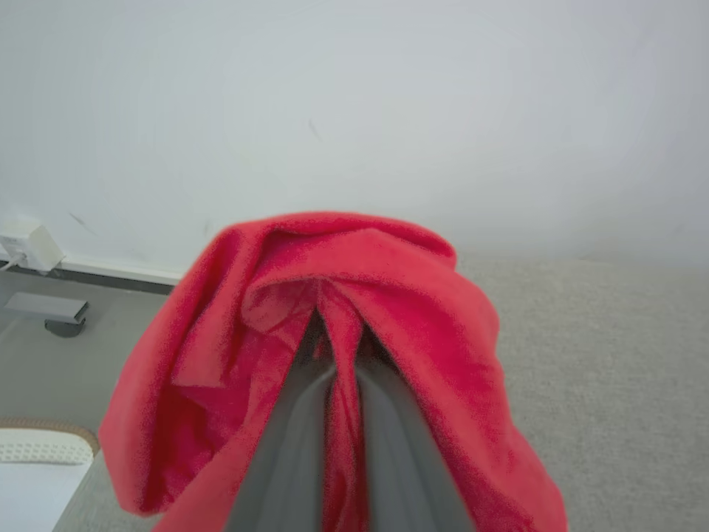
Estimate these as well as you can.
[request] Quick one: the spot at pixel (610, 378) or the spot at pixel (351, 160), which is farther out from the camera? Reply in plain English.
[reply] In this photo, of the spot at pixel (351, 160) and the spot at pixel (610, 378), the more distant one is the spot at pixel (351, 160).
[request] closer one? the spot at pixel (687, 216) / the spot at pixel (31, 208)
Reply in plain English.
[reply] Comparing the spot at pixel (687, 216) with the spot at pixel (31, 208), the nearer to the camera is the spot at pixel (687, 216).
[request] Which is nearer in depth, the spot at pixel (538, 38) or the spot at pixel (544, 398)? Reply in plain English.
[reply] Comparing the spot at pixel (538, 38) with the spot at pixel (544, 398), the nearer to the camera is the spot at pixel (544, 398).
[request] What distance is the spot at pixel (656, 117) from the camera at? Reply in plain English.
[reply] The camera's distance to the spot at pixel (656, 117) comes out to 14.0 inches.
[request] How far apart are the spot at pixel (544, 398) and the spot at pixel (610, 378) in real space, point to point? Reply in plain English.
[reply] Taking depth into account, the spot at pixel (544, 398) and the spot at pixel (610, 378) are 1.6 inches apart.
